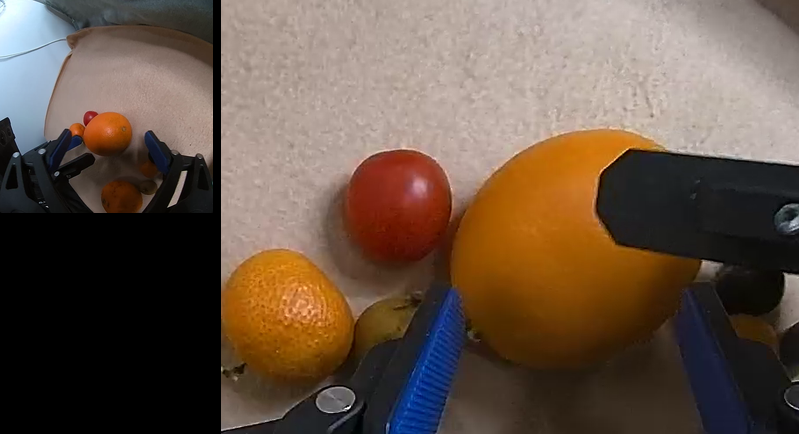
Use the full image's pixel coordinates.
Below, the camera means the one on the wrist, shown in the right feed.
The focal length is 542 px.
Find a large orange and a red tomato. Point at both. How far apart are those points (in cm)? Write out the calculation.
Large orange: at (567, 249), depth ≈ 12.4 cm
Red tomato: at (398, 216), depth ≈ 14.1 cm
Offset across the image ≈ 4.6 cm
Depth offset = 14.1 − 12.4 = 1.7 cm
Straight-line distance = √(offset across the image² + depth offset²) = √(4.6² + 1.7²) = 4.9 cm
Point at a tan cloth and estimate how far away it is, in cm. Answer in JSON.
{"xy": [322, 12], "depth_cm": 16.9}
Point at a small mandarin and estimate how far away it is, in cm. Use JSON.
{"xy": [287, 315], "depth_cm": 11.2}
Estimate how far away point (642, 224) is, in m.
0.09
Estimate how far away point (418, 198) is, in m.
0.14
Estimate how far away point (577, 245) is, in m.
0.12
